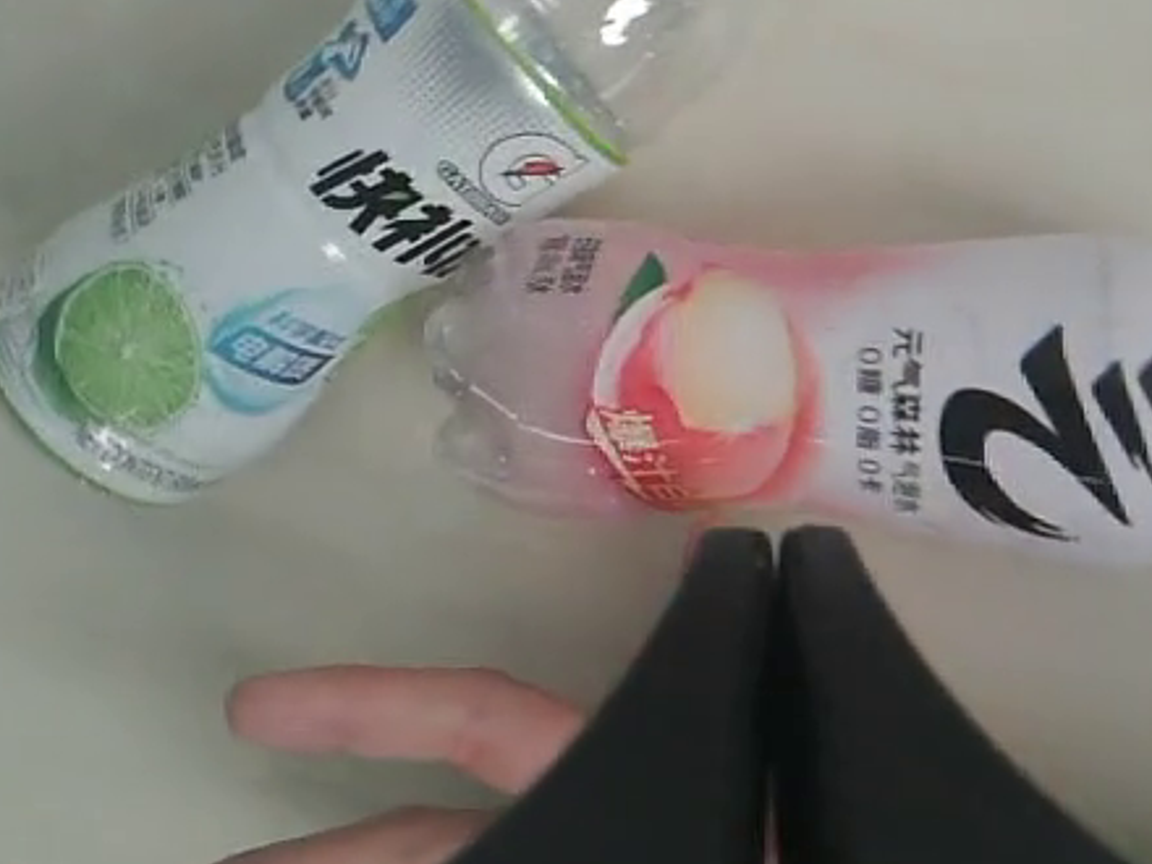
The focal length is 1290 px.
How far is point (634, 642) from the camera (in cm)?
31.7
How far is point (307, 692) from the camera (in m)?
0.26
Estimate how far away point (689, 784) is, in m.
0.08
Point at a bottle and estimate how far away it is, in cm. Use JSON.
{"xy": [530, 40], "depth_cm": 28.2}
